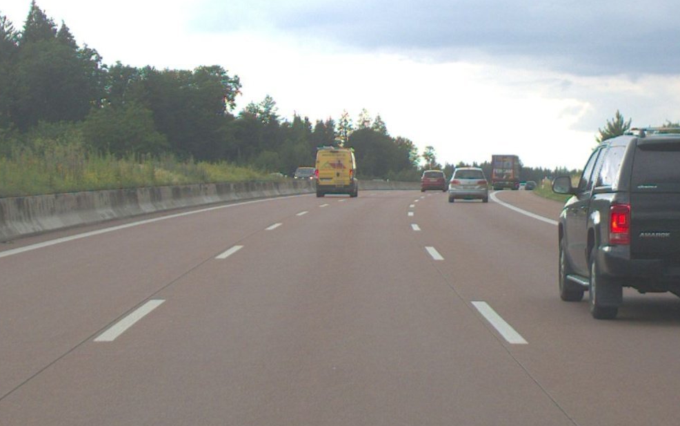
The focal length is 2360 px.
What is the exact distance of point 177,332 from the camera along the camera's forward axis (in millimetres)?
20454

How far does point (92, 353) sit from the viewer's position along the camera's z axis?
1845 cm

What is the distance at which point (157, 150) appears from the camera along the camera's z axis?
7892 centimetres

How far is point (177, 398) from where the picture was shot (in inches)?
592

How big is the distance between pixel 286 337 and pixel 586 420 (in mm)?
6561

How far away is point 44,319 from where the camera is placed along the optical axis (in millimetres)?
22402

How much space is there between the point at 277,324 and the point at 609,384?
237 inches

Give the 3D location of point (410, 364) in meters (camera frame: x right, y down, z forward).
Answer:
(0.53, 1.13, 17.84)

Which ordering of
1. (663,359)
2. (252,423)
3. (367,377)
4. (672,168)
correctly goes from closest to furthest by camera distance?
1. (252,423)
2. (367,377)
3. (663,359)
4. (672,168)

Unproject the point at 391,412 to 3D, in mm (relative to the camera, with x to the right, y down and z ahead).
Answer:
(309, 1197, 14285)

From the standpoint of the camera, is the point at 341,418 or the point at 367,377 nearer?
the point at 341,418

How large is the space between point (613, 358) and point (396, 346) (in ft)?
6.22

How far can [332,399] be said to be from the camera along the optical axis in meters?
15.1

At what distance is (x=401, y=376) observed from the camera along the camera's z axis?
54.8ft

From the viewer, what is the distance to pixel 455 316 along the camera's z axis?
908 inches

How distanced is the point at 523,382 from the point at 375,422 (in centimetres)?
274

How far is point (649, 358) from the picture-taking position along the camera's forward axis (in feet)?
60.0

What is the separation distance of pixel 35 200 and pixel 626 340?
29.4 metres

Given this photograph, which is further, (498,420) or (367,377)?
(367,377)

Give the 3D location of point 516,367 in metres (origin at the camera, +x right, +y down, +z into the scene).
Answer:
(1.30, 1.13, 17.47)

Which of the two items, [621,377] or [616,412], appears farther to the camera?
[621,377]

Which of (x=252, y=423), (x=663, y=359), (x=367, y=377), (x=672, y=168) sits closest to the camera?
(x=252, y=423)

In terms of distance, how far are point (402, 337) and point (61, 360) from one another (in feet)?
12.0
